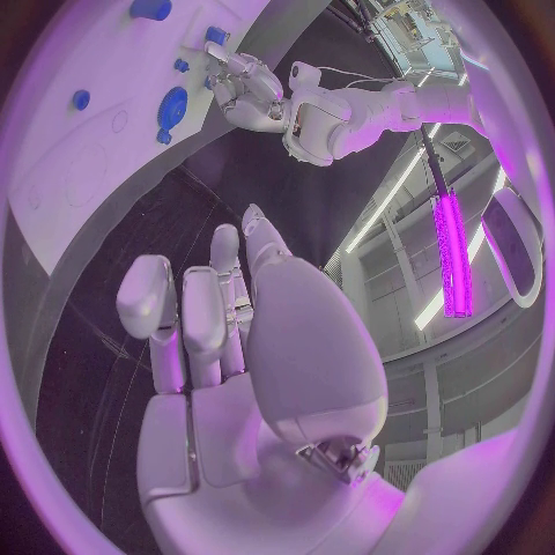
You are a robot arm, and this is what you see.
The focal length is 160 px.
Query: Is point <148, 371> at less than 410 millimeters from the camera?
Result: Nope
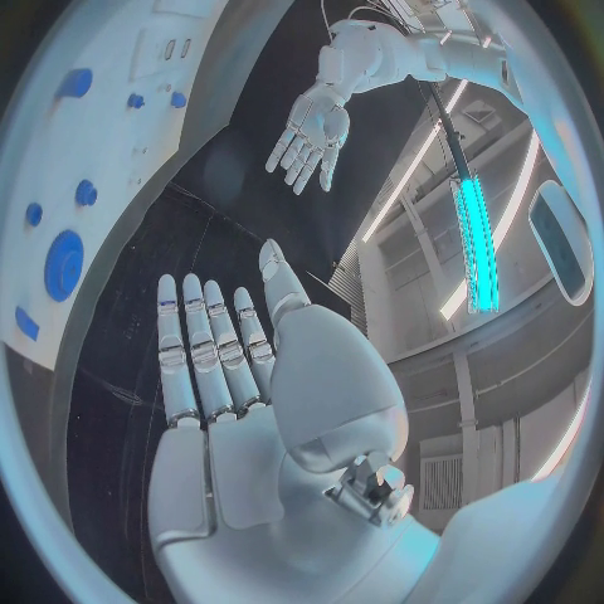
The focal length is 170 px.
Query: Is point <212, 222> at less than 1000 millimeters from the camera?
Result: Yep
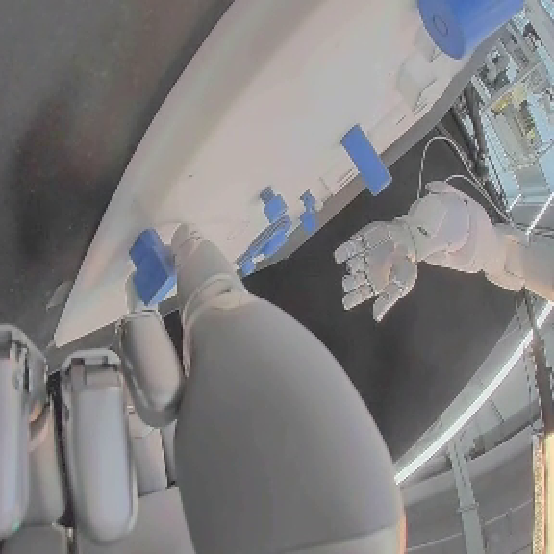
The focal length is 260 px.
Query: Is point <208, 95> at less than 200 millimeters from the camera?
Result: Yep
